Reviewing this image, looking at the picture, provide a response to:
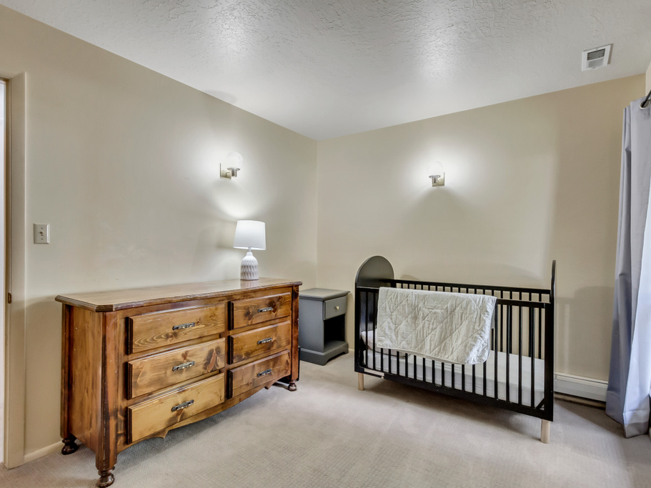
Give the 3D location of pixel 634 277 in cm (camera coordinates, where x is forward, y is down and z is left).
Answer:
(197, 20, -181)

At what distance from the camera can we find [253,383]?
7.40 feet

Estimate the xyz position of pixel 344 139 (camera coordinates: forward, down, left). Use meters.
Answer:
(3.67, -1.12, -0.20)

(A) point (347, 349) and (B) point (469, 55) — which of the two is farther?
(A) point (347, 349)

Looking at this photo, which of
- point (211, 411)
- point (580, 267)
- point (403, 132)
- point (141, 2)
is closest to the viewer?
point (141, 2)

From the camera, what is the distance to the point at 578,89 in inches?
96.9

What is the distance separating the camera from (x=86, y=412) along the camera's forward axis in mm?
1703

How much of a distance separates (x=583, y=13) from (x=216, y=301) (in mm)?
2467

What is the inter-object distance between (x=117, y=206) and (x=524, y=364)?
2799 millimetres

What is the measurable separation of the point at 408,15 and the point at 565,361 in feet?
8.41

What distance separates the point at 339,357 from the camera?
3363mm

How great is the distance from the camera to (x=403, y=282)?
3.13 metres

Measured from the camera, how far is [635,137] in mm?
2005

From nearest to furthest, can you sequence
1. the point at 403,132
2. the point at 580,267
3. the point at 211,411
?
the point at 211,411
the point at 580,267
the point at 403,132

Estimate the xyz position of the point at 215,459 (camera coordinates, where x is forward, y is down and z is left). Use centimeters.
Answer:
(177, 111, 57)

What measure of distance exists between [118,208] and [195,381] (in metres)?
1.16

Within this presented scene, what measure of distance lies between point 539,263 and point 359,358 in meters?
1.58

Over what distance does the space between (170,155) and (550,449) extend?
2.95 meters

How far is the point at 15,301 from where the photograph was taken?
174cm

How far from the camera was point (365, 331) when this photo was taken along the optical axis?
8.60ft

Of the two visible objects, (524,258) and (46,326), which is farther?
(524,258)

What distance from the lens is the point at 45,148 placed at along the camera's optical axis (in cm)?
183
